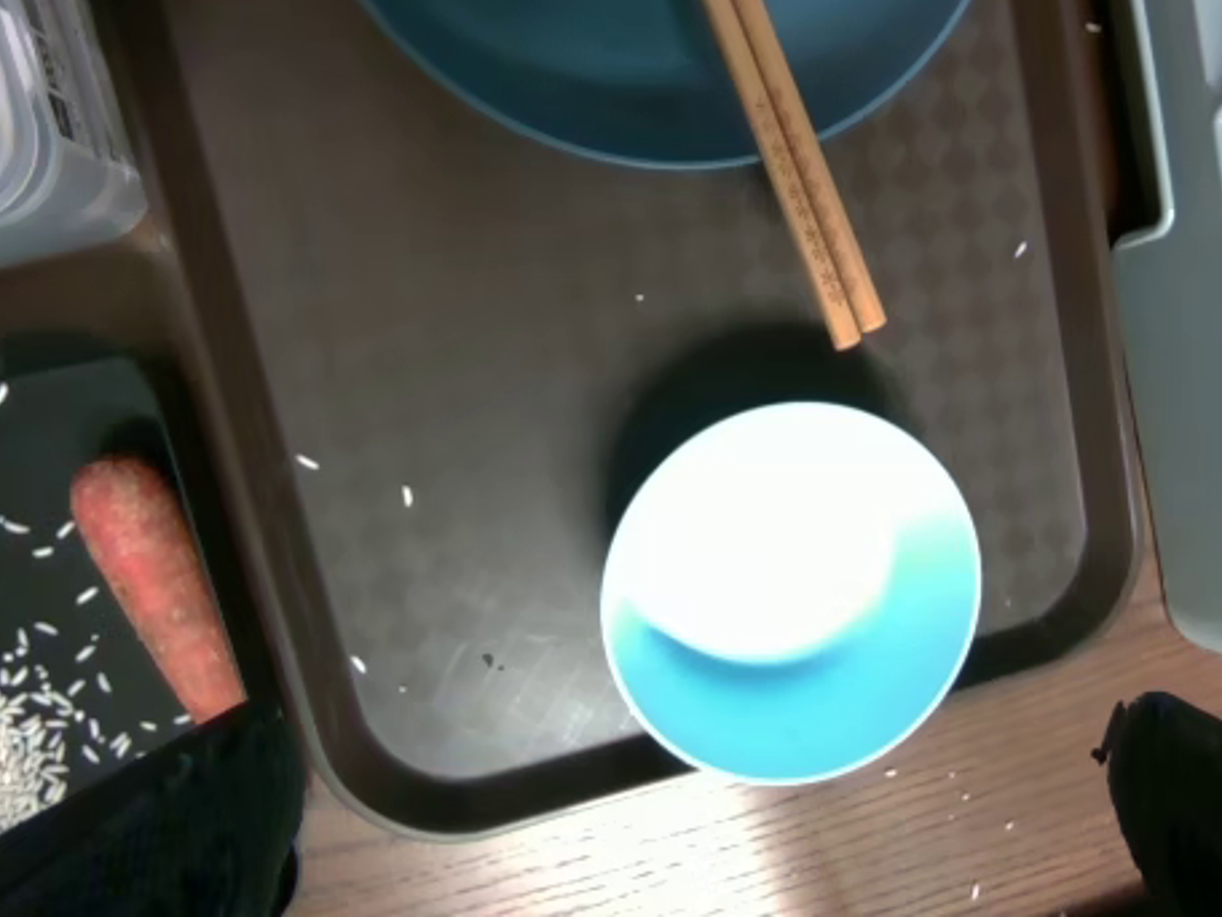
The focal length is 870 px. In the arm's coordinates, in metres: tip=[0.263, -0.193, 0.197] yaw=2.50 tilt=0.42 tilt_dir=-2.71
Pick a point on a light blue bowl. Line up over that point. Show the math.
Light blue bowl: at (791, 591)
Spot straight below the gripper: (569, 481)
Offset right in the picture ≈ 0.078 m
Offset up in the picture ≈ -0.041 m
Picture right, in the arm's axes = (cos(yaw), sin(yaw)) = (cos(2.50), sin(2.50)) = (-0.801, 0.598)
Picture up, in the arm's axes = (-sin(yaw), cos(yaw)) = (-0.598, -0.801)
Move = offset right × picture right + offset up × picture up = 0.078 × (-0.801, 0.598) + (-0.041) × (-0.598, -0.801) = (-0.038, 0.079) m
New position = tip + move = (0.263, -0.193) + (-0.038, 0.079) = (0.225, -0.114) m
Length of the move = √((-0.038)² + 0.079²) = 0.088 m
Lined up already (within 0.02 m)? 0.088 ≥ 0.02, so no
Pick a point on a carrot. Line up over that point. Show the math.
Carrot: at (159, 583)
Spot straight below the gripper: (569, 481)
Offset right in the picture ≈ -0.120 m
Offset up in the picture ≈ -0.025 m
Picture right, in the arm's axes = (cos(yaw), sin(yaw)) = (cos(2.50), sin(2.50)) = (-0.801, 0.598)
Picture up, in the arm's axes = (-sin(yaw), cos(yaw)) = (-0.598, -0.801)
Move = offset right × picture right + offset up × picture up = -0.120 × (-0.801, 0.598) + (-0.025) × (-0.598, -0.801) = (0.111, -0.052) m
New position = tip + move = (0.263, -0.193) + (0.111, -0.052) = (0.374, -0.245) m
Length of the move = √(0.111² + (-0.052)²) = 0.123 m
Lined up already (within 0.02 m)? 0.123 ≥ 0.02, so no
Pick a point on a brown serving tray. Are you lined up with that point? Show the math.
Brown serving tray: at (481, 408)
Spot straight below the gripper: (569, 481)
Offset right in the picture ≈ -0.029 m
Offset up in the picture ≈ 0.025 m
Picture right, in the arm's axes = (cos(yaw), sin(yaw)) = (cos(2.50), sin(2.50)) = (-0.801, 0.598)
Picture up, in the arm's axes = (-sin(yaw), cos(yaw)) = (-0.598, -0.801)
Move = offset right × picture right + offset up × picture up = -0.029 × (-0.801, 0.598) + 0.025 × (-0.598, -0.801) = (0.008, -0.037) m
New position = tip + move = (0.263, -0.193) + (0.008, -0.037) = (0.271, -0.230) m
Length of the move = √(0.008² + (-0.037)²) = 0.038 m
Lined up (within 0.02 m)? 0.038 ≥ 0.02, so no
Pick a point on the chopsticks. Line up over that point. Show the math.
Chopsticks: at (786, 151)
Spot straight below the gripper: (569, 481)
Offset right in the picture ≈ 0.056 m
Offset up in the picture ≈ 0.098 m
Picture right, in the arm's axes = (cos(yaw), sin(yaw)) = (cos(2.50), sin(2.50)) = (-0.801, 0.598)
Picture up, in the arm's axes = (-sin(yaw), cos(yaw)) = (-0.598, -0.801)
Move = offset right × picture right + offset up × picture up = 0.056 × (-0.801, 0.598) + 0.098 × (-0.598, -0.801) = (-0.103, -0.045) m
New position = tip + move = (0.263, -0.193) + (-0.103, -0.045) = (0.160, -0.238) m
Length of the move = √((-0.103)² + (-0.045)²) = 0.112 m
Lined up already (within 0.02 m)? 0.112 ≥ 0.02, so no
